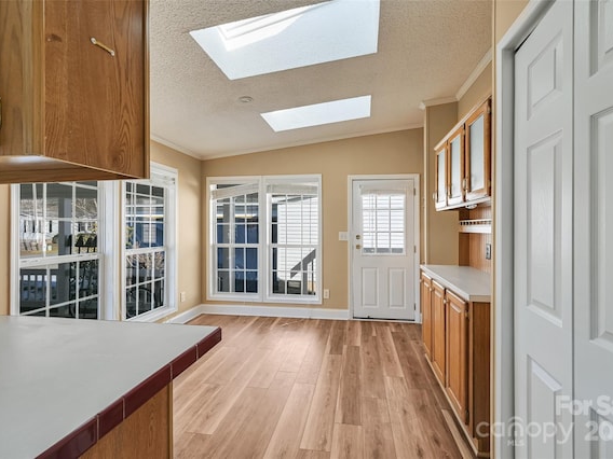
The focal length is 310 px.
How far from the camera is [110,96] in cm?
92

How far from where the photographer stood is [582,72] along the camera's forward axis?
89 cm

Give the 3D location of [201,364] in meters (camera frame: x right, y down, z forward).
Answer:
(-0.99, 1.29, 3.04)

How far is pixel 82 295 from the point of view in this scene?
9.63 feet

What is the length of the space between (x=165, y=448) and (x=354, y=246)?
3.60 meters

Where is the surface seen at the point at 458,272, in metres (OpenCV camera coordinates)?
(1.32, 0.37, 2.66)

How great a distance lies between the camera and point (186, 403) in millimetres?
2378

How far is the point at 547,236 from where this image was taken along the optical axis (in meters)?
1.07

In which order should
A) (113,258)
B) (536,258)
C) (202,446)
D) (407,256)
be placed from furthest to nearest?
(407,256), (113,258), (202,446), (536,258)

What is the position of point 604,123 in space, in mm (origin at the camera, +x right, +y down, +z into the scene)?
(818, -291, 818)

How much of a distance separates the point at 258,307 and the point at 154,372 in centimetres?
402

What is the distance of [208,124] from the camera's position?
353 centimetres

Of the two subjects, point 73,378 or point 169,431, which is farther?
point 169,431

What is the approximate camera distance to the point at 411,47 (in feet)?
7.78

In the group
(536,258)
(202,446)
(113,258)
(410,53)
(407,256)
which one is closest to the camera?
(536,258)

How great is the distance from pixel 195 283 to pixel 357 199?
2.67 metres

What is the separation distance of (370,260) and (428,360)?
178cm

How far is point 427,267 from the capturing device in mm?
2901

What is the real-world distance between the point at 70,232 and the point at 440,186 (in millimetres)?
3366

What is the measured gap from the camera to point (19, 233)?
7.45 ft

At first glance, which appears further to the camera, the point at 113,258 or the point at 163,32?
the point at 113,258

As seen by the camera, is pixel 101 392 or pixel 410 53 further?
pixel 410 53

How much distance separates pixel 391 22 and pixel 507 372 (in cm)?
215
